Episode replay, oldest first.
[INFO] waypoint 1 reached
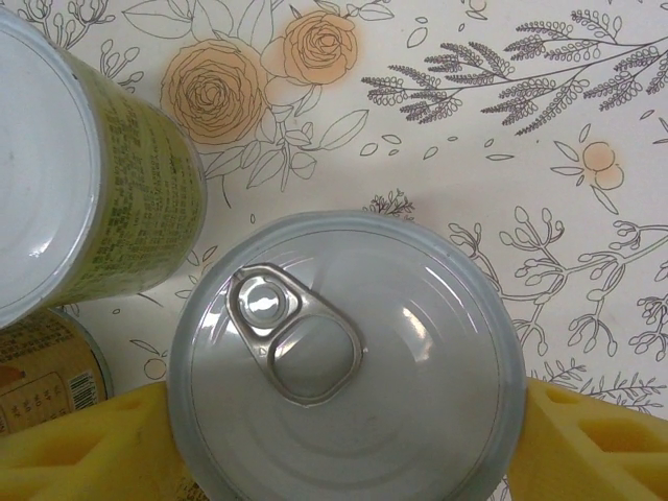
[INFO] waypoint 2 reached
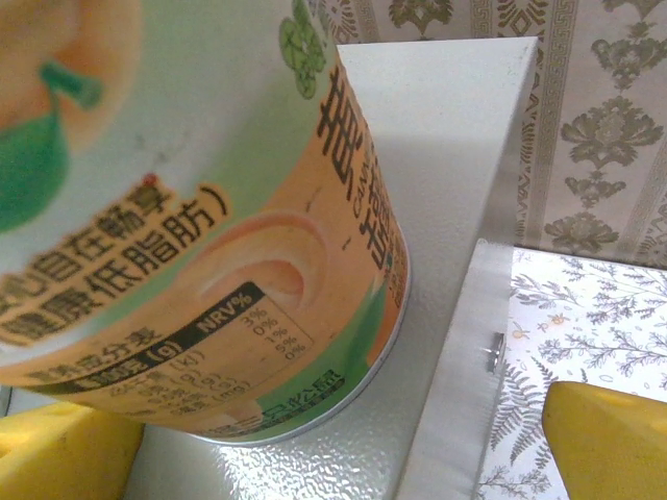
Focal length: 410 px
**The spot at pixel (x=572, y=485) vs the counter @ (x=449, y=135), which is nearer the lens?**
the spot at pixel (x=572, y=485)

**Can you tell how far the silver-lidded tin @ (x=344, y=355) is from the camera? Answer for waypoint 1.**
approx. 8.6 cm

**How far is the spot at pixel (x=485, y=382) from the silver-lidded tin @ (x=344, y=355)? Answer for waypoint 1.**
approx. 3.0 cm

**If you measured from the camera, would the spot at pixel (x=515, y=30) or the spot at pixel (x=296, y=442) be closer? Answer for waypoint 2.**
the spot at pixel (x=296, y=442)

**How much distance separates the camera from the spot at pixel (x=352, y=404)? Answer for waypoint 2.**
approx. 8.1 cm

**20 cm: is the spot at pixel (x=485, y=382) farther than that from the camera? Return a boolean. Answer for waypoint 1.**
false

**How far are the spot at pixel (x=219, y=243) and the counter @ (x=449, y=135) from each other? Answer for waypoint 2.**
approx. 8.8 cm

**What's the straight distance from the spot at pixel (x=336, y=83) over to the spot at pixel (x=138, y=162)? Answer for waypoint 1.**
approx. 7.4 cm

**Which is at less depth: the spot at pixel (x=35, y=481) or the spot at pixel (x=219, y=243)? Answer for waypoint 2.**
the spot at pixel (x=219, y=243)

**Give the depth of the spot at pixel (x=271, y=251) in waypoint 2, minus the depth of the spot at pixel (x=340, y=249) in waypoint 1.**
-4.0 cm

